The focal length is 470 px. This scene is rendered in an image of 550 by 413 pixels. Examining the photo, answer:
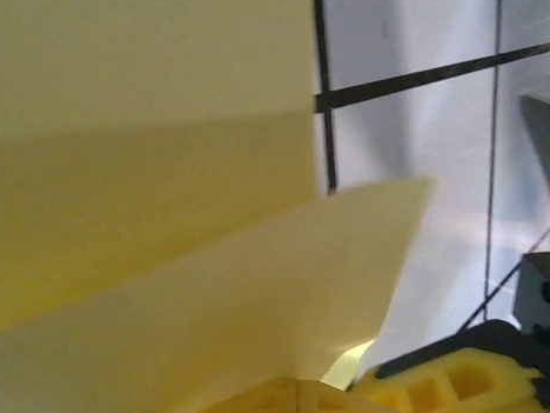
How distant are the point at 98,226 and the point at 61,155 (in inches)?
0.45

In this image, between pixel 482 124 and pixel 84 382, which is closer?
pixel 84 382

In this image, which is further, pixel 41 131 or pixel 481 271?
pixel 481 271

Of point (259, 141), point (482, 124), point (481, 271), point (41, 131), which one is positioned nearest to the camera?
point (41, 131)

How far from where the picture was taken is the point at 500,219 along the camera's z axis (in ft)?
0.646

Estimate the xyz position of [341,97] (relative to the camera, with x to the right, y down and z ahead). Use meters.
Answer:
(0.015, -0.025, 0.106)

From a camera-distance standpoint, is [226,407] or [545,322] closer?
[226,407]

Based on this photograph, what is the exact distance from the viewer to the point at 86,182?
0.067 metres

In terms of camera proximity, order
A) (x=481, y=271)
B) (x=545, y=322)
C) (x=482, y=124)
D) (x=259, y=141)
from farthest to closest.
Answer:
(x=481, y=271)
(x=482, y=124)
(x=545, y=322)
(x=259, y=141)

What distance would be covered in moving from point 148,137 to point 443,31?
102 mm

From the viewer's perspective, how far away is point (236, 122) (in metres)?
0.085

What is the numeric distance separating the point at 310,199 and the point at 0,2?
6.6 cm

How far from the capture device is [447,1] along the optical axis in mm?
136

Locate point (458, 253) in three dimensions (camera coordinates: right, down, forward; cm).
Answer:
(6.8, 1.7, 17.0)

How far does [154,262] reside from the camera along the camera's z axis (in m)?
0.076

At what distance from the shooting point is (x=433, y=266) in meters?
0.155

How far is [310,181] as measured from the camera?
102mm

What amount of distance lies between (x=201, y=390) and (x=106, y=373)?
0.017 meters

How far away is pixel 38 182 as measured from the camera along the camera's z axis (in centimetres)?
6.2

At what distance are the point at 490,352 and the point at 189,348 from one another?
0.080 m

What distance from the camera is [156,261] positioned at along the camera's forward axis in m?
0.077

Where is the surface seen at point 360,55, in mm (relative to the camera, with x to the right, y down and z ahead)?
(20, -35, 109)
